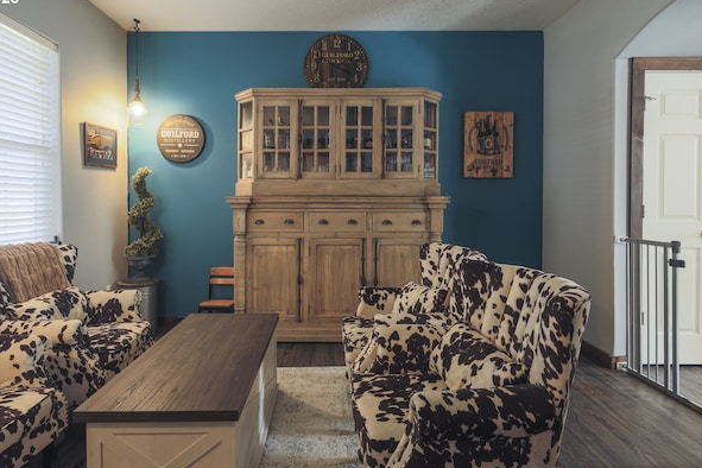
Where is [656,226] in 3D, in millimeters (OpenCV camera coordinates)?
(2283, -57, 3673)

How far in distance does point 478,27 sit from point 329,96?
1.65 meters

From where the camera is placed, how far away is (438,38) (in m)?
4.81

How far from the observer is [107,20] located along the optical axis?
14.3 feet

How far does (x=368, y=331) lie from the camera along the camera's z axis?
282cm

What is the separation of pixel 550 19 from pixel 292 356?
3.80 metres

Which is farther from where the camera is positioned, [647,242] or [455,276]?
[647,242]

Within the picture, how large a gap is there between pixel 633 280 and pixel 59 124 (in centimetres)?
440

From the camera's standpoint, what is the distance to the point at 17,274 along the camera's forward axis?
2721mm

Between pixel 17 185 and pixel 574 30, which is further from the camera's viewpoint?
pixel 574 30

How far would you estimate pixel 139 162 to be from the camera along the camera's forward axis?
480 centimetres

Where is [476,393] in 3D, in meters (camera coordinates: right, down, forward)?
(0.39, 0.49, 1.50)

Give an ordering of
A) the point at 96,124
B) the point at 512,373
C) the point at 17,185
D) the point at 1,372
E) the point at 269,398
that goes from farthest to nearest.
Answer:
the point at 96,124, the point at 17,185, the point at 269,398, the point at 1,372, the point at 512,373

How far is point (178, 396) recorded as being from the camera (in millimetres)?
1746

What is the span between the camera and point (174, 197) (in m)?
4.80

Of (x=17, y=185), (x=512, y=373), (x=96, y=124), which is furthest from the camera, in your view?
(x=96, y=124)

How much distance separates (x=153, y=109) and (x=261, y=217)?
168 centimetres

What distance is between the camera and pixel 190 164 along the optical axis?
4803 mm

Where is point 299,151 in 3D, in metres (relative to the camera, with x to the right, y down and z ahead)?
(-0.45, -0.73, 4.33)

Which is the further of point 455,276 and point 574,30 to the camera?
point 574,30

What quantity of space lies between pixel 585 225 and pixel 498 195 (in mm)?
1010

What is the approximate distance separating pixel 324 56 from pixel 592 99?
2417 mm

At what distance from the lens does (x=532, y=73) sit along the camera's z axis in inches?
191
